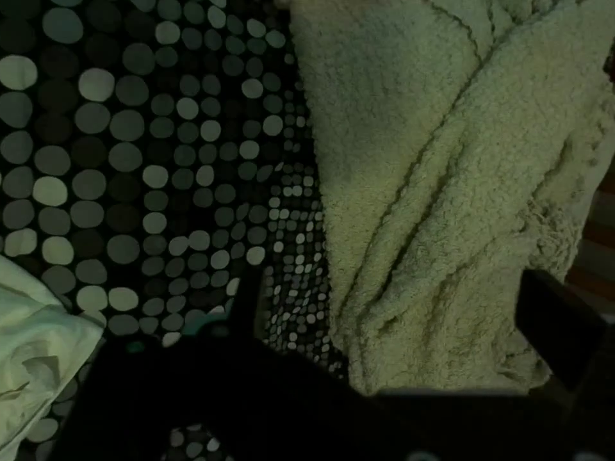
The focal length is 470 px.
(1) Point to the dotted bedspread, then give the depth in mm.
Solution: (x=99, y=160), 423 millimeters
